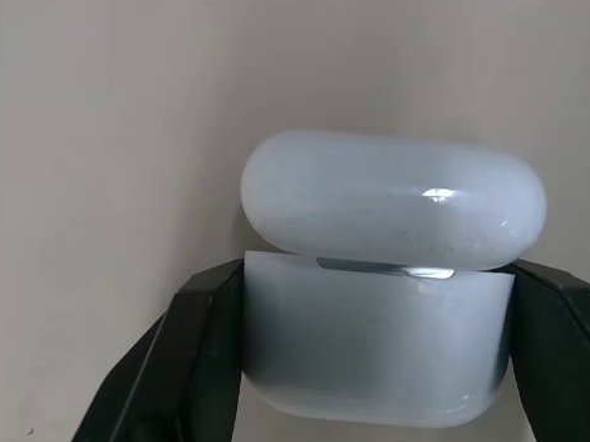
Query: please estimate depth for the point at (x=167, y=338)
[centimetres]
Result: 7.1 centimetres
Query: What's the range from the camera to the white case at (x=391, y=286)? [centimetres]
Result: 8.0 centimetres
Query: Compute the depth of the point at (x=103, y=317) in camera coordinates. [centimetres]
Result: 9.4 centimetres
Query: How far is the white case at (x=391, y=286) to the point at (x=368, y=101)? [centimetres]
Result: 3.6 centimetres
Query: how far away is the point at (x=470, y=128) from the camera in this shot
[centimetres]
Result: 8.9 centimetres
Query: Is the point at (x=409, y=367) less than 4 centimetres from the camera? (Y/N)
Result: N
